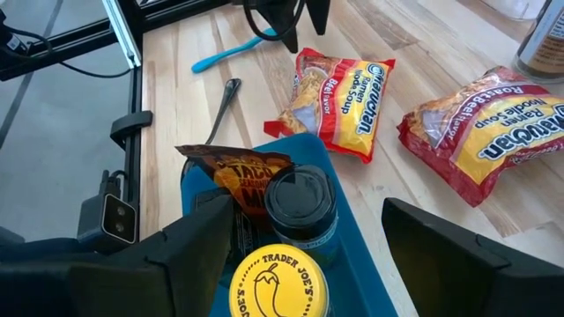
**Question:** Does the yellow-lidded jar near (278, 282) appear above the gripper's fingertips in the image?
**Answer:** no

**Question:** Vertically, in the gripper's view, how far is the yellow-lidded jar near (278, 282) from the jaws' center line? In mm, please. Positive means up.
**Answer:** -50

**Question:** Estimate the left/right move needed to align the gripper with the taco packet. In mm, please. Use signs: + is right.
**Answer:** -46

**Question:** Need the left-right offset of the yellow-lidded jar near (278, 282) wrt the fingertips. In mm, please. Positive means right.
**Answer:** -13

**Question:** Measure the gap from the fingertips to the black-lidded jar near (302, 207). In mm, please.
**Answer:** 59

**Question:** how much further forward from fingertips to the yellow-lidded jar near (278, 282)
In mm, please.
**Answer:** 14

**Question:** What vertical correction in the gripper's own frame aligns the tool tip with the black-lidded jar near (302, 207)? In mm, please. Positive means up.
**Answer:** -29

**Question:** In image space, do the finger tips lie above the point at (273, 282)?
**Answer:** yes

